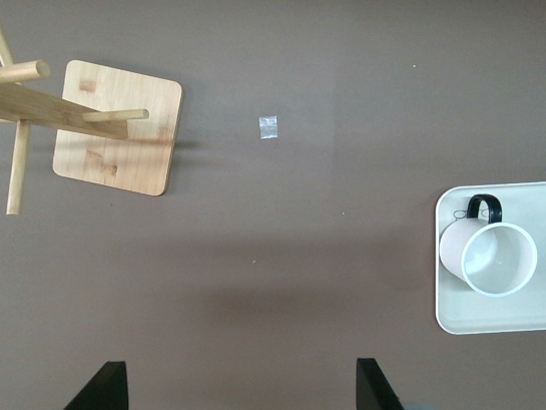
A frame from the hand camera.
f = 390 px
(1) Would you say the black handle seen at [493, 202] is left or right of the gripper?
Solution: Right
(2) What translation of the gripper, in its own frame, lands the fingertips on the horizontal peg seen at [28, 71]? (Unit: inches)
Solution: Left 5 in, then up 6 in, then forward 2 in
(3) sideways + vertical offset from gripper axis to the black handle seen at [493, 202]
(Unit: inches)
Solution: Right 12 in, then up 2 in
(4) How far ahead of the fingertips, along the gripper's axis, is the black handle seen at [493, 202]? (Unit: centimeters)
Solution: 33 cm
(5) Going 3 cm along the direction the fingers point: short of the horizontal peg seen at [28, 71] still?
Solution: Yep
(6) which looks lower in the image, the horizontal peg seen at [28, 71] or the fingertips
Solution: The fingertips
